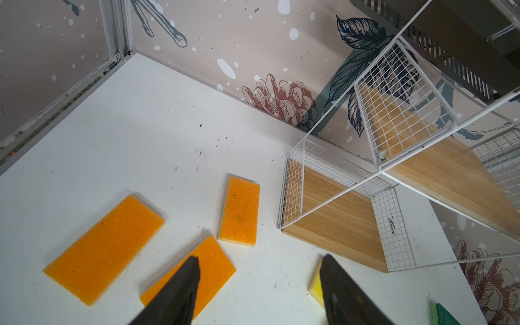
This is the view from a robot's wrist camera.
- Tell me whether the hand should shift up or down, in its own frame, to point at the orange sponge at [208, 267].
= down
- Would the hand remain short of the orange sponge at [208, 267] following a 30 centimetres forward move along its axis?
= no
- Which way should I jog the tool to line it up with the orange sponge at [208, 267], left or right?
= left
